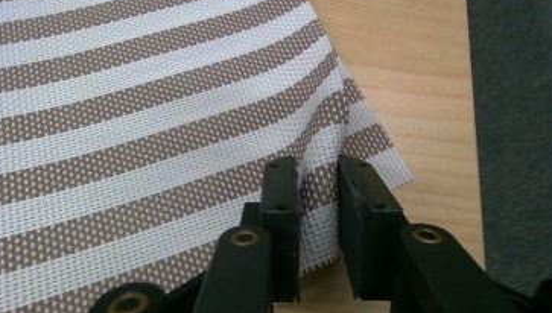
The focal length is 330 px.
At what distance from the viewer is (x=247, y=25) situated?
0.501ft

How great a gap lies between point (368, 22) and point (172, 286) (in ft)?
0.45

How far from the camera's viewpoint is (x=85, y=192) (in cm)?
10.3

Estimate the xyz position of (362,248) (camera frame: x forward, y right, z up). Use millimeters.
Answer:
(72, 19, -20)

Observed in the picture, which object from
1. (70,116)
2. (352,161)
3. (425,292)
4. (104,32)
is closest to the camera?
(425,292)

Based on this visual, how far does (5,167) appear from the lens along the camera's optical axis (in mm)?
127

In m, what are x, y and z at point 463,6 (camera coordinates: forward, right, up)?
(0.159, 0.092, 0.074)

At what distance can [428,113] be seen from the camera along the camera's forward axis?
13.9cm

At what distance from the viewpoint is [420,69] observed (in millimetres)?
146

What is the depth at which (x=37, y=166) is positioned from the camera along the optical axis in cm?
11.3

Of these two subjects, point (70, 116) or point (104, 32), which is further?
point (104, 32)

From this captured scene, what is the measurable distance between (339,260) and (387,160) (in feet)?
0.14

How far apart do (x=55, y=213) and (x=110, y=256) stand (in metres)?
0.03

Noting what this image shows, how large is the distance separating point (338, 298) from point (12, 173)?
0.423 ft

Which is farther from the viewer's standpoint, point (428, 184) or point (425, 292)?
point (428, 184)

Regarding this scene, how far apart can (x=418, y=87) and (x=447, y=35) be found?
33 millimetres

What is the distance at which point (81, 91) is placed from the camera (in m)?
0.14

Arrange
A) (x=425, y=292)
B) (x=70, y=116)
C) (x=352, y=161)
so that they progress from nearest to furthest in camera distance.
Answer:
1. (x=425, y=292)
2. (x=352, y=161)
3. (x=70, y=116)

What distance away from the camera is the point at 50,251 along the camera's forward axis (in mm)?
116

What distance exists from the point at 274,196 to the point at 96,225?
0.06 metres

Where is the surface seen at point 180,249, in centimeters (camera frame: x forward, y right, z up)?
(9.6, -2.8, -2.7)

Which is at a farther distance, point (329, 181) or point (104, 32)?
point (104, 32)

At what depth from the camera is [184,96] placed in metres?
0.14
